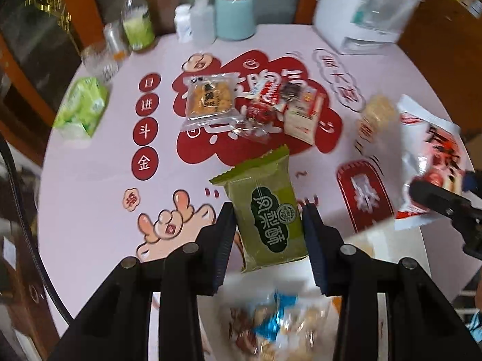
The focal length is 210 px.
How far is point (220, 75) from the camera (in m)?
0.390
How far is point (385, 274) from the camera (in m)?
0.062
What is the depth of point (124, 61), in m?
0.433
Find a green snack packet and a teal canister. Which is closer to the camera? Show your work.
Green snack packet: at (259, 187), depth ≈ 11.6 cm
Teal canister: at (233, 3), depth ≈ 39.4 cm
Comparison: 11.6 < 39.4
Closer to the camera: green snack packet
